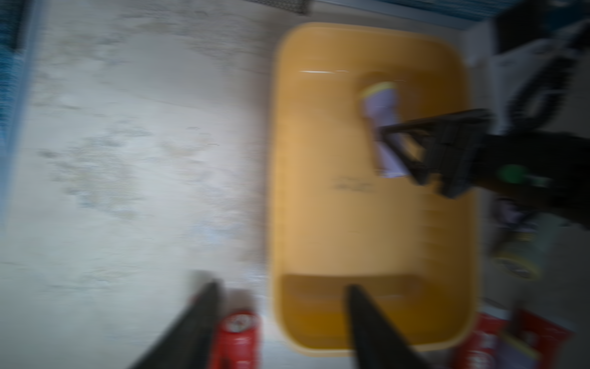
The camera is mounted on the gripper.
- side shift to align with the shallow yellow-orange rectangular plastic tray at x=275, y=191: Left: 1.2 cm.
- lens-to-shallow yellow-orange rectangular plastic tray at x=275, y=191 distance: 22.1 cm.
